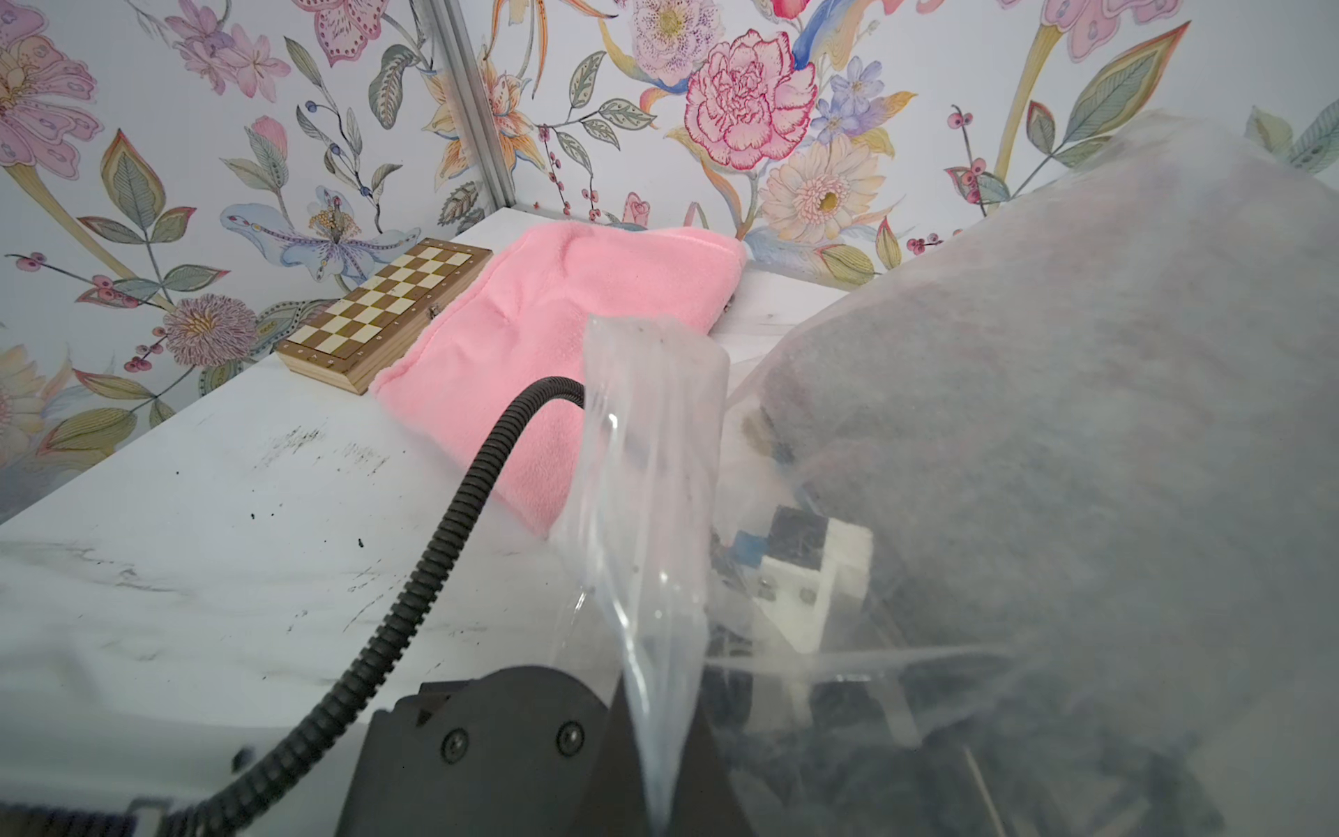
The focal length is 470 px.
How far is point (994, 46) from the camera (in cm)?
39.8
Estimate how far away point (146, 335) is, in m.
0.516
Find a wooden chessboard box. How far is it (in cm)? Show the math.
Location: (356, 338)
Edges: (311, 376), (468, 245)
Size in the image = √((468 - 311)² + (376 - 245)²) = 204 px
Real size ≈ 24.0 cm
Depth = focal length · real size / size in the image = 470 · 24.0 / 204 = 55.3 cm
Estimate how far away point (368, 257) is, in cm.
69.1
